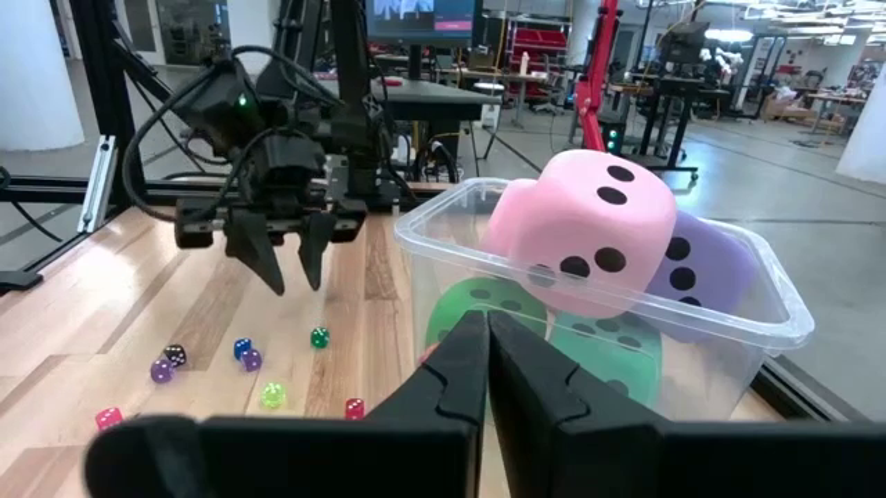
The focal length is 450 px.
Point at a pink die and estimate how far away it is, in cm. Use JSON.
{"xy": [579, 222], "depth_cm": 24.8}
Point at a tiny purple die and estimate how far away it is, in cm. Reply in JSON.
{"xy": [251, 358], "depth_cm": 38.6}
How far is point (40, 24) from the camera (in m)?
3.170
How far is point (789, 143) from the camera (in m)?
5.386
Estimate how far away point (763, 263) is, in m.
0.306
